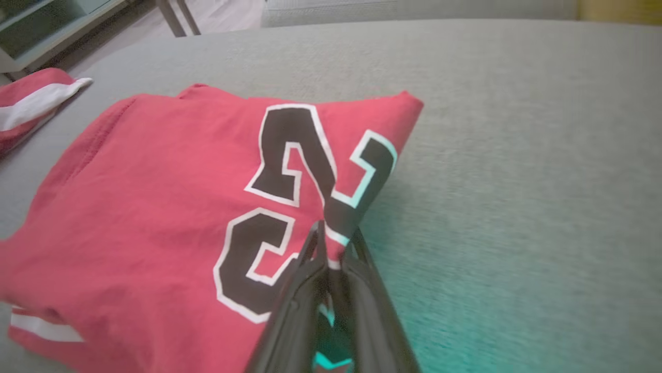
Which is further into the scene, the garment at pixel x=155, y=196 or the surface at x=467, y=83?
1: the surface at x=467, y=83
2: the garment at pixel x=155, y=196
1
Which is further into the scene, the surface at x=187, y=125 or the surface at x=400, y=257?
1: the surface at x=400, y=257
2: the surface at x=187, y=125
2
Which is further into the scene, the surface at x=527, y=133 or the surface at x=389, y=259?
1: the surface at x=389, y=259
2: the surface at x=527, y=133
2
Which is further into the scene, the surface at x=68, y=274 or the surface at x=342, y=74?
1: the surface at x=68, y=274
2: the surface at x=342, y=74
2
